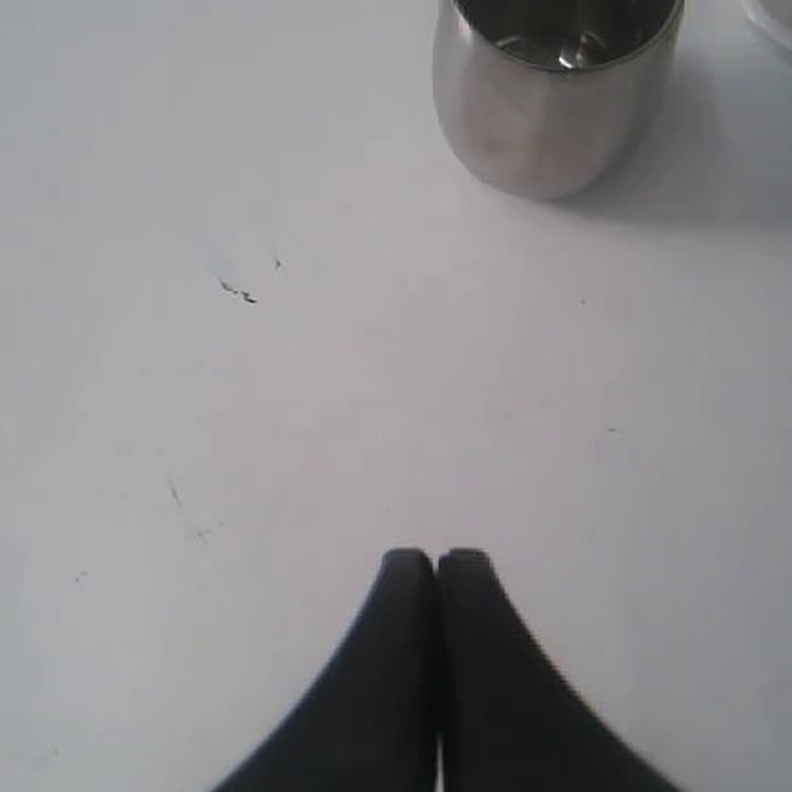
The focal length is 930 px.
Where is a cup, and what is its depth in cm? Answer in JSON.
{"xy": [550, 72], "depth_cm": 25.6}
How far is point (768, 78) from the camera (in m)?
0.354
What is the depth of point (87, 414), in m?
0.297
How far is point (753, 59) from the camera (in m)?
0.357
